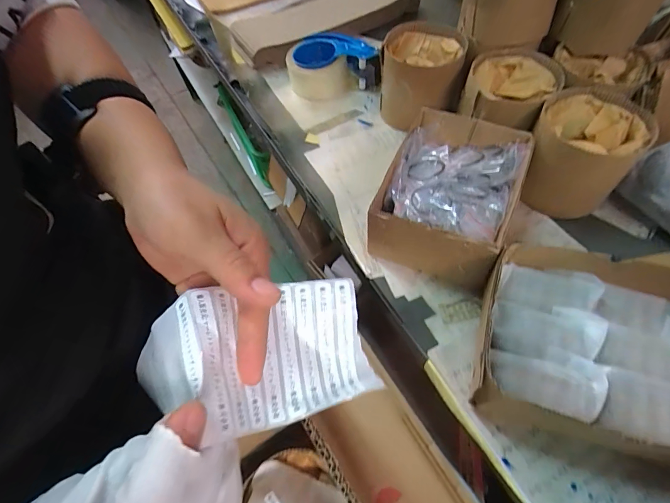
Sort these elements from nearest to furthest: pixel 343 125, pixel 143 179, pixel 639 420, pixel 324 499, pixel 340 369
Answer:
pixel 143 179 → pixel 340 369 → pixel 639 420 → pixel 324 499 → pixel 343 125

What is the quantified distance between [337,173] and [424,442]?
0.413 metres

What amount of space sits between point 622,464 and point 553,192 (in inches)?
11.69

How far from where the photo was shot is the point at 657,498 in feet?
1.020

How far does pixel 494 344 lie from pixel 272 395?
0.239 m

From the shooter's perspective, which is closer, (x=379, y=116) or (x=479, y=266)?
(x=479, y=266)

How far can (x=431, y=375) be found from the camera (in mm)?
386

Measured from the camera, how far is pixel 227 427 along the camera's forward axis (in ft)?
0.569

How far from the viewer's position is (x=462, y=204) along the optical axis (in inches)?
15.16

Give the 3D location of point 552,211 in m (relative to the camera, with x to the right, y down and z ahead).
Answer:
(0.289, -0.053, 0.468)

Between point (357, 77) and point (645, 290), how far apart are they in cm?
52.4

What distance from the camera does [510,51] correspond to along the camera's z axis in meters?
0.504

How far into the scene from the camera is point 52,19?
250 mm

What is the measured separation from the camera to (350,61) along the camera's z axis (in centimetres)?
60.6

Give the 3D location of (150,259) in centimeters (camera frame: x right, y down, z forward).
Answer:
(-12.2, 0.6, 23.4)

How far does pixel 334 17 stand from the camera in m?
0.705

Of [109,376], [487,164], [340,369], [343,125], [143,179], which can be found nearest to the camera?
[143,179]

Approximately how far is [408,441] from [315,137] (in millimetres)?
483

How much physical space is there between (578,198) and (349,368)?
0.385 meters

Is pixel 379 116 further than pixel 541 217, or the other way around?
pixel 379 116

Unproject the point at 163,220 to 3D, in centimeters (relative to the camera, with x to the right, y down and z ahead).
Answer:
(-9.5, -1.7, 19.5)

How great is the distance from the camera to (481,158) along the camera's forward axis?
42.3 centimetres
